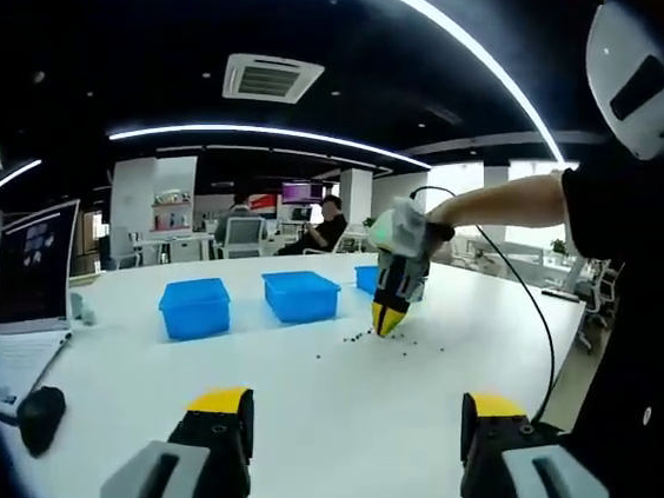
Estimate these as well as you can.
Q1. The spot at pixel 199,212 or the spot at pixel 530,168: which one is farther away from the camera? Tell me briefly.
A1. The spot at pixel 199,212, by depth.

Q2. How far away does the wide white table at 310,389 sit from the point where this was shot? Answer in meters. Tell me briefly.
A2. Approximately 0.2 m.

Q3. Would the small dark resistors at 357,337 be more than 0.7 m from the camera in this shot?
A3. no

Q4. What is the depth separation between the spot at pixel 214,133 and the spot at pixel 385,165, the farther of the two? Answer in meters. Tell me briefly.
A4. 1.2 m, approximately.

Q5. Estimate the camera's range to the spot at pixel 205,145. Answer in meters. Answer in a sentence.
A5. It's roughly 4.1 m from the lens.

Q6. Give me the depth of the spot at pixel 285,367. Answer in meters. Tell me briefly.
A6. Around 0.3 m.

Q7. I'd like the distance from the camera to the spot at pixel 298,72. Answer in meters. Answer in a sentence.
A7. It's roughly 2.0 m from the lens.

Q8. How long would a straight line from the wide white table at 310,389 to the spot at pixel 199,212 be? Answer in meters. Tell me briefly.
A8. About 5.2 m apart.

